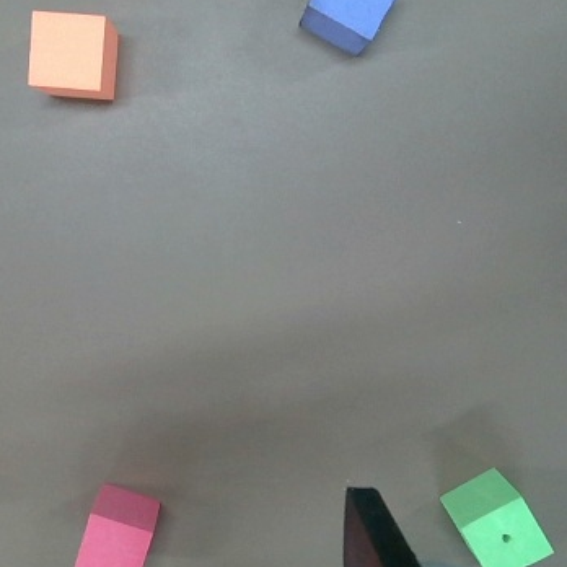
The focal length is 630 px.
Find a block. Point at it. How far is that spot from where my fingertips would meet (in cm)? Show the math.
Where the fingertips would meet: pixel (161, 501), depth ≈ 16.4 cm
Block: pixel (491, 515), depth ≈ 54.4 cm
Ahead = object depth - fingertip depth = 54.4 - 16.4 = 38.0 cm
Right of the fingertips ≈ 26.3 cm
Down from the fingertips ≈ 15.7 cm
Distance = sqrt(ahead^2 + right^2 + down^2) = sqrt(38.0^2 + 26.3^2 + 15.7^2) = 48.8 cm
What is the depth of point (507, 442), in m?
0.593
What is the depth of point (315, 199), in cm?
57.3
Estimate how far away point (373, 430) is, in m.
0.597
